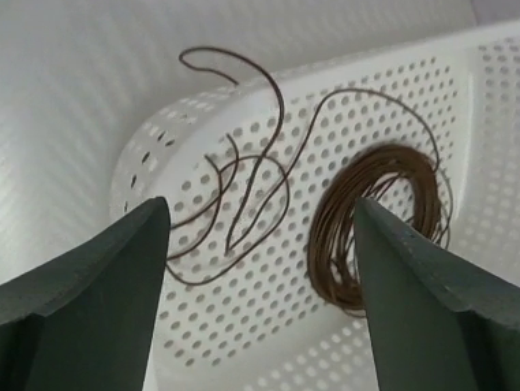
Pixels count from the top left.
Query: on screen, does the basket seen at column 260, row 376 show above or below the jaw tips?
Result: Below.
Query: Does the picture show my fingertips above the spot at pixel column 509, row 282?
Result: Yes.
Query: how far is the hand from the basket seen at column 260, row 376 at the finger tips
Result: About 24.6cm.
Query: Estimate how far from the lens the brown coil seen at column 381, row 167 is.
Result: About 37.9cm.
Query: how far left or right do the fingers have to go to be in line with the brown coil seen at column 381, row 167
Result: Right 8.4cm.
